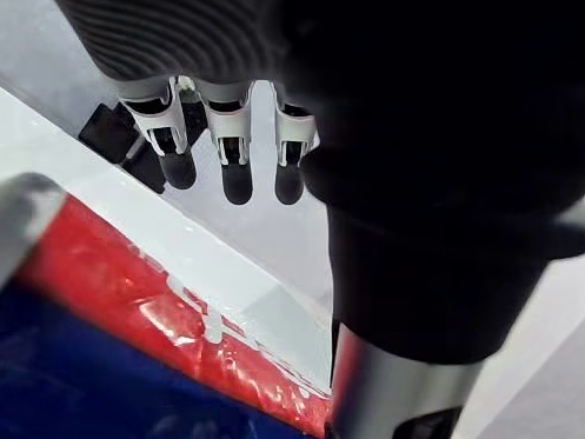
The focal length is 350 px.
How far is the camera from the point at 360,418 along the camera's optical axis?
0.223 feet

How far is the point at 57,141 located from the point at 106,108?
0.119m

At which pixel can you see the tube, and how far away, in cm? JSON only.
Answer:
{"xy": [144, 343], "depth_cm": 8.8}

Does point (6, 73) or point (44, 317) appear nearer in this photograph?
point (44, 317)

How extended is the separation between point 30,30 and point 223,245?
29.7cm

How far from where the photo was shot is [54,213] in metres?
0.087

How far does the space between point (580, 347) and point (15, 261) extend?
3.066ft

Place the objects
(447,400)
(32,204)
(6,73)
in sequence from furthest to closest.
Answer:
1. (6,73)
2. (32,204)
3. (447,400)

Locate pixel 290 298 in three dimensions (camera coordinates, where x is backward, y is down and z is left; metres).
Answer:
(-0.497, 0.113, 0.004)

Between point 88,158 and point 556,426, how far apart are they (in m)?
0.962

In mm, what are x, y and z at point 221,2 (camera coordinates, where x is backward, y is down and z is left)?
(-64, -37, 12)

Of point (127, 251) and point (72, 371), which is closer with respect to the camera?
point (72, 371)

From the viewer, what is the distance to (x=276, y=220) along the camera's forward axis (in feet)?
1.923

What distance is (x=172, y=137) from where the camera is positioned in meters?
0.165

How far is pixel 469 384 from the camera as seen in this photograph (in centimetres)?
6.5

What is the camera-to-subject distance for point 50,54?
0.404 m

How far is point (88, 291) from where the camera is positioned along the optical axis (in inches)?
3.14

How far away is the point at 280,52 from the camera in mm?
64
